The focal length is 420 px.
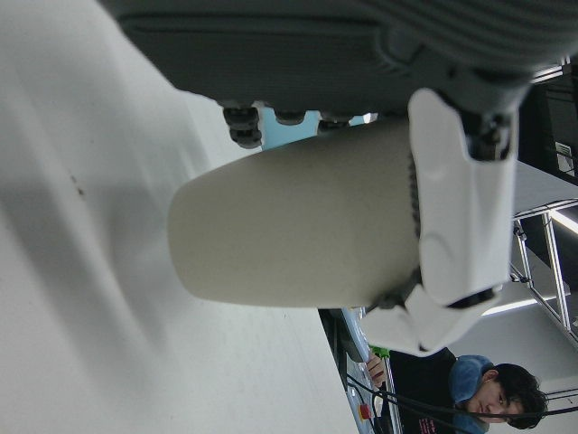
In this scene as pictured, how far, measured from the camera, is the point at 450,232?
0.275 feet

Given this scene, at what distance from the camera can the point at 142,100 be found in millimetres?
241

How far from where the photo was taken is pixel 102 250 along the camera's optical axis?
0.572 feet

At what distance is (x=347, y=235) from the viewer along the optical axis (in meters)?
0.12

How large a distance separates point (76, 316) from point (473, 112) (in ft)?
0.48

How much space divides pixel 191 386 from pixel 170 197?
10.3cm

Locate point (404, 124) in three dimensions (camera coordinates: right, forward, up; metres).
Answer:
(0.032, 0.117, 0.025)

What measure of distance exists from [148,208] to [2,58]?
0.297ft

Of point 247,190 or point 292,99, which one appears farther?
point 247,190

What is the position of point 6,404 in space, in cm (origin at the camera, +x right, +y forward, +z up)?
(-8.1, 11.8, -5.4)

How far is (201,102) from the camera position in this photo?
332mm

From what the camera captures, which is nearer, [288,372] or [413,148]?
[413,148]

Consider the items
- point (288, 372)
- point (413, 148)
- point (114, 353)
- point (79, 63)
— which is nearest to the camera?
point (413, 148)

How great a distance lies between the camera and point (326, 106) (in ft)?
0.33

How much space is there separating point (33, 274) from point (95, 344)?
36 mm

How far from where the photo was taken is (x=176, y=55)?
0.278ft

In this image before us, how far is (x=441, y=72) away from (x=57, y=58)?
6.73 inches

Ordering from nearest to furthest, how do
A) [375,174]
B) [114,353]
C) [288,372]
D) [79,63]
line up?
[375,174] < [114,353] < [79,63] < [288,372]

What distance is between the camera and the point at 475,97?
2.77 inches

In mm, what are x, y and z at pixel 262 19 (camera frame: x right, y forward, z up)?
(-5, 73, 34)

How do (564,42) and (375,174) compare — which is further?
(375,174)

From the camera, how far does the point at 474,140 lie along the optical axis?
2.96 inches

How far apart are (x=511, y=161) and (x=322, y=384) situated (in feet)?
1.39
